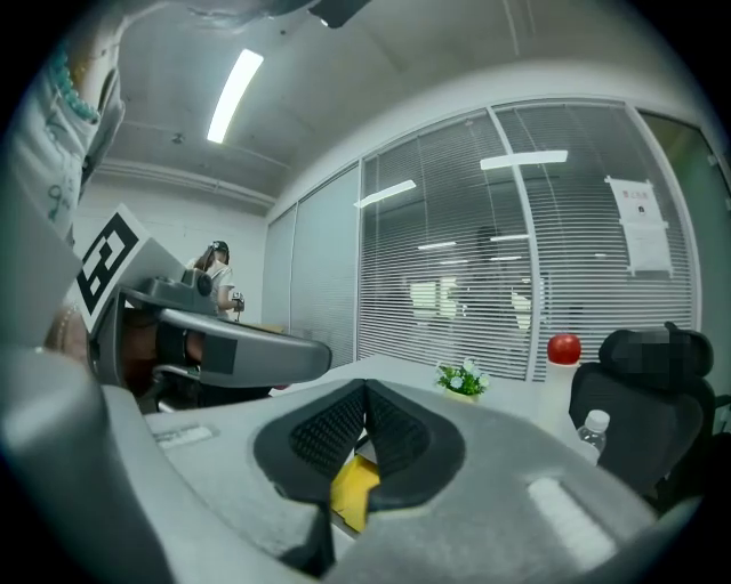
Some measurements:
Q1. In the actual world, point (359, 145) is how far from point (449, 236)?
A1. approx. 1.44 metres

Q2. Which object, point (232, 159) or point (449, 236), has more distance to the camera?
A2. point (232, 159)

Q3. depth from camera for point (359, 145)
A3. approx. 1.47 metres

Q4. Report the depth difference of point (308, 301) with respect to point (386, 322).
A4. approx. 0.62 metres

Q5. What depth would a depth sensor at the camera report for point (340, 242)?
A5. approx. 1.53 metres

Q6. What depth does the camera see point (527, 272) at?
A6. approx. 0.66 metres

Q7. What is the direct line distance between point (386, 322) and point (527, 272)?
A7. approx. 0.88 metres

